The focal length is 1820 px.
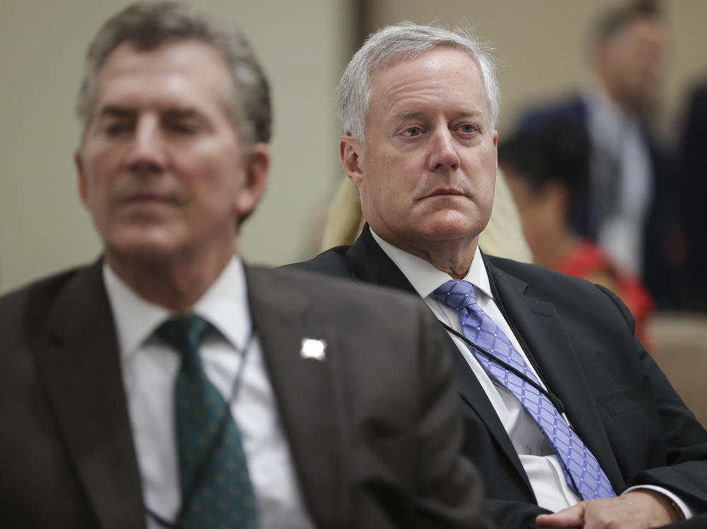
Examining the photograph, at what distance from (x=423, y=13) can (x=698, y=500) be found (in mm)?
7729

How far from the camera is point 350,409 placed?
2555mm

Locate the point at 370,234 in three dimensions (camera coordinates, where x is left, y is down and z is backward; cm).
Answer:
(-4, -7, -391)

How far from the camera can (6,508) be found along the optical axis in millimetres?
2342

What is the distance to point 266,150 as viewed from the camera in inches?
108

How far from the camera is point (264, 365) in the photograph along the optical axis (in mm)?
2611

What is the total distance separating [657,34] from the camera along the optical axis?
10.3 metres

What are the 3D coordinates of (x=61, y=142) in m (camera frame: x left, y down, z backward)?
(1.22, -0.51, -7.64)

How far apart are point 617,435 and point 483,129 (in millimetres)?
700

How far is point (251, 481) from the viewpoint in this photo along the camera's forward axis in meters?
2.44

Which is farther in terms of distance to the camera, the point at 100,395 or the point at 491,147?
the point at 491,147

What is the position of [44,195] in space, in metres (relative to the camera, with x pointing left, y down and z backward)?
(1.29, -0.29, -7.60)

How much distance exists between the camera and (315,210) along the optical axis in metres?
9.10

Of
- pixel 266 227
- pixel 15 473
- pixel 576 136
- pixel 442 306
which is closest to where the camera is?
pixel 15 473

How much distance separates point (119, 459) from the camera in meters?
2.39

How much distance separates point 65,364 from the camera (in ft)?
8.15

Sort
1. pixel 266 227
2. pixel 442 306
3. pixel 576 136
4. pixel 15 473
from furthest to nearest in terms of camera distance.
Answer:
pixel 266 227 > pixel 576 136 > pixel 442 306 > pixel 15 473

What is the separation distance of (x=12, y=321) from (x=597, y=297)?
1883 millimetres

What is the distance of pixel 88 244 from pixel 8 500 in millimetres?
5727

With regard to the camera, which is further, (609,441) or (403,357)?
(609,441)

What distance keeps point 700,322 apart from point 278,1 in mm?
2727

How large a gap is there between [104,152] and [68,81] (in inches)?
212

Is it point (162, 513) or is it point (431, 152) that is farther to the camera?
point (431, 152)
